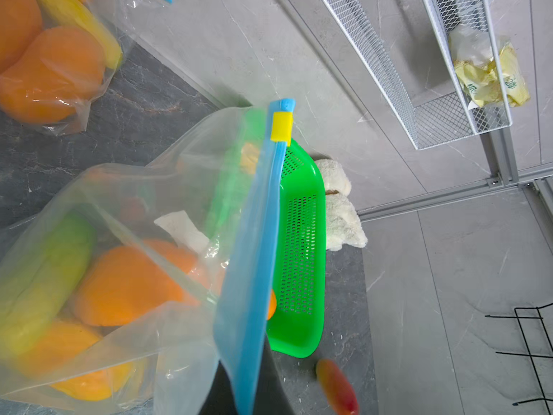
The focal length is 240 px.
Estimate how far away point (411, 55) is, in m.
0.43
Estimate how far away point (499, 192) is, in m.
0.70
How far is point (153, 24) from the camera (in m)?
0.43
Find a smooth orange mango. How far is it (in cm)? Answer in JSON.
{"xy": [54, 79], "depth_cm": 23.9}
